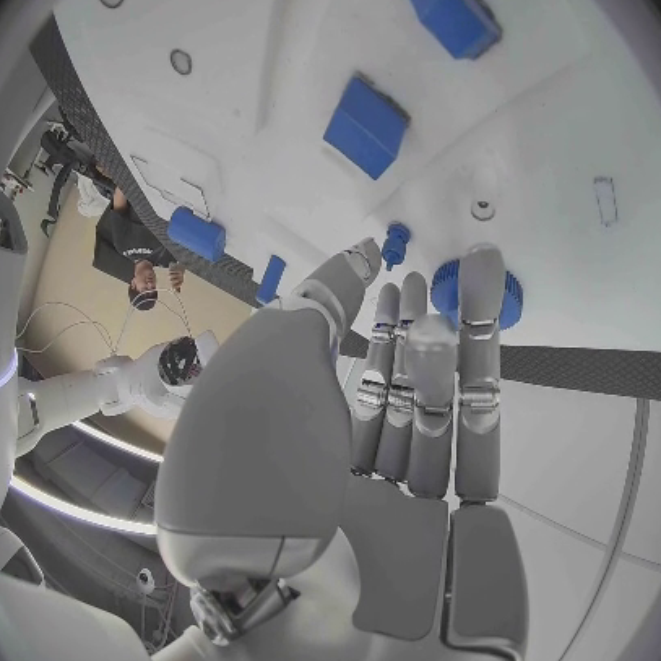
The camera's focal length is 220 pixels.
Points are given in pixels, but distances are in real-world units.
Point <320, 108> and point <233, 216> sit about fifteen centimetres from each other.
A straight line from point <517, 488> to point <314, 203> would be ninety-three centimetres long.
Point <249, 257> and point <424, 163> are twenty-four centimetres apart.
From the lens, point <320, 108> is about seven centimetres away.
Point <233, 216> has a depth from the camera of nineteen centimetres.
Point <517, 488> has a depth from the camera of fifty-three centimetres.
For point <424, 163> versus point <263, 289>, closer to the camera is point <424, 163>.
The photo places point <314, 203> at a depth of thirteen centimetres.
